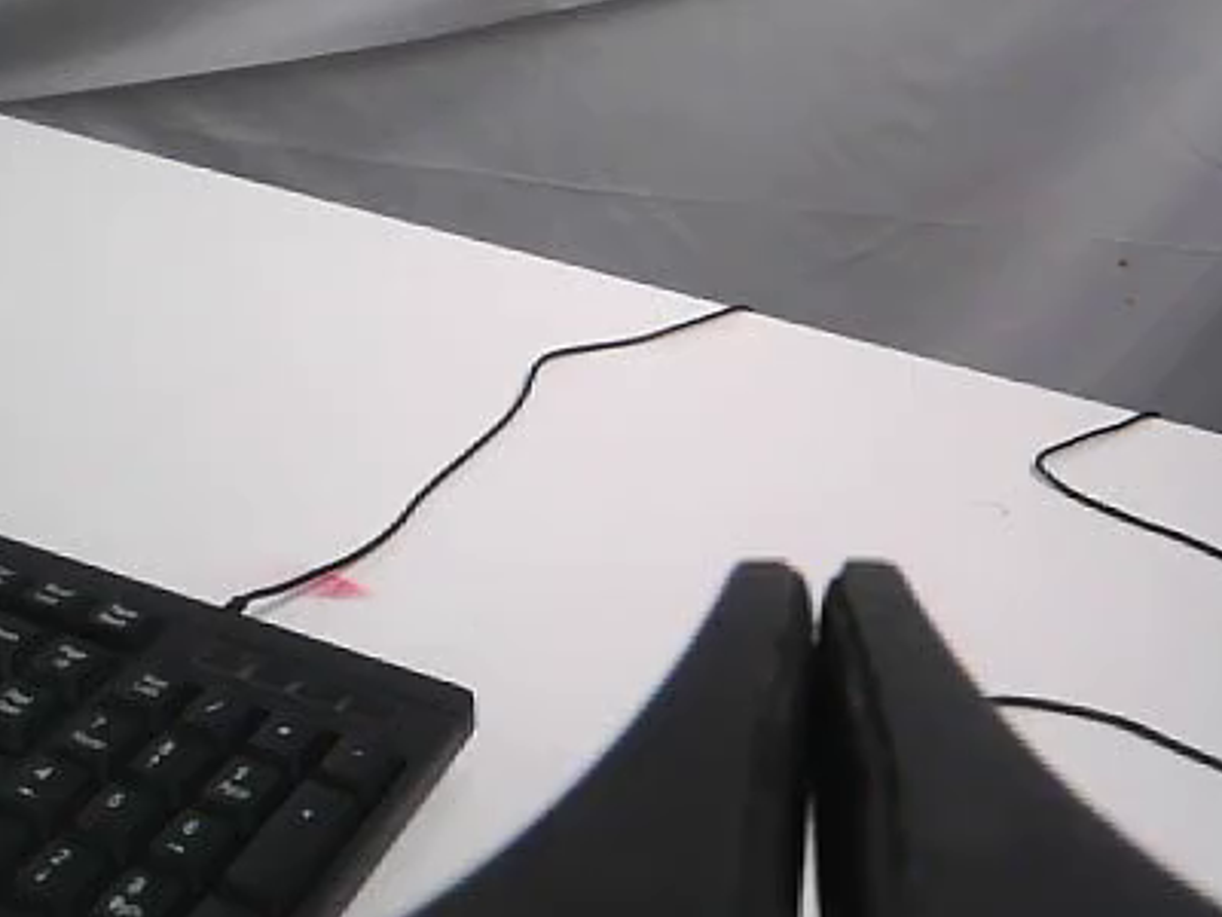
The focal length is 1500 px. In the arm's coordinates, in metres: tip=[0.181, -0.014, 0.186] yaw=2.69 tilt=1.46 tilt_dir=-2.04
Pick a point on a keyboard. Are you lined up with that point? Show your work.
Keyboard: pixel (96, 805)
Spot straight below the gripper: below the image
Gap right in the image ≈ -0.124 m
Gap up in the image ≈ 0.167 m
Image right, in the arm's axes = (cos(yaw), sin(yaw)) = (cos(2.69), sin(2.69)) = (-0.900, 0.436)
Image up, in the arm's axes = (-sin(yaw), cos(yaw)) = (-0.436, -0.900)
Move = gap right * image right + gap up * image up = -0.124 * (-0.900, 0.436) + 0.167 * (-0.436, -0.900) = (0.039, -0.204) m
New position = tip + move = (0.181, -0.014) + (0.039, -0.204) = (0.220, -0.218) m
Length of the move = sqrt(0.039^2 + (-0.204)^2) = 0.208 m
Lined up (within 0.02 m)? 0.208 >= 0.02, so no
